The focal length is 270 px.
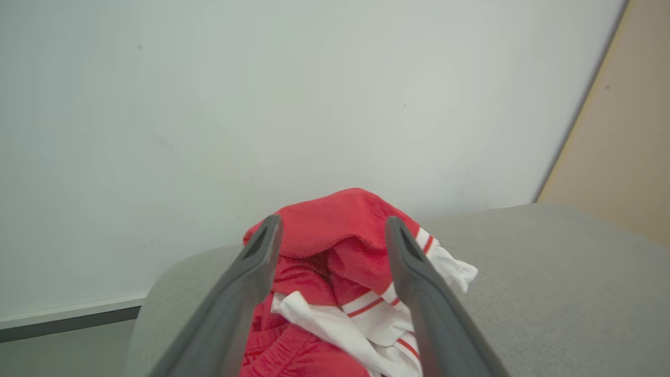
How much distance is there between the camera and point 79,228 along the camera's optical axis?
0.486 meters

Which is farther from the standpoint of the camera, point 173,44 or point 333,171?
point 333,171

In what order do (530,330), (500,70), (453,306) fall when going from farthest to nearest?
(500,70) → (530,330) → (453,306)

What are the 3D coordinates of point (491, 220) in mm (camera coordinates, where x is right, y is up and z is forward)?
(316, -65, 518)

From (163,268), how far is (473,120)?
88.5cm

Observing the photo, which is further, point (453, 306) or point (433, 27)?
point (433, 27)

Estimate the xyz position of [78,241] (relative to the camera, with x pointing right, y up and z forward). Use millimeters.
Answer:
(-504, -104, 493)

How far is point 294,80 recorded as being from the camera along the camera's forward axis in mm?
535

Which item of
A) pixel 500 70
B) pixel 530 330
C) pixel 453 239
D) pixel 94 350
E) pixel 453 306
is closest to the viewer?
pixel 453 306

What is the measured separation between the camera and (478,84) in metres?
0.709

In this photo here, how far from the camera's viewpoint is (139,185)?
0.501m

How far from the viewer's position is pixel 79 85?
1.356 ft

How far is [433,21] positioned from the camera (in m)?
0.592

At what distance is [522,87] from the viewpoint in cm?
77.2

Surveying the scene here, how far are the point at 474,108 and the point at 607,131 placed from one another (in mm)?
435

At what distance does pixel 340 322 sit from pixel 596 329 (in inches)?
12.55

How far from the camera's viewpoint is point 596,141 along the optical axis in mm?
784

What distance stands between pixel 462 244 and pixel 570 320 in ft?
0.550

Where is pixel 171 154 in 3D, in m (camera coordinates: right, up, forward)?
(-0.311, 0.064, 0.502)

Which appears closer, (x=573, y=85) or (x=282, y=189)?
(x=282, y=189)

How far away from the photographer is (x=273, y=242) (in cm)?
9.3

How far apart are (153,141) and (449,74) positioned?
0.669 metres

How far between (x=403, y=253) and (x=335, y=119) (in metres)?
0.544
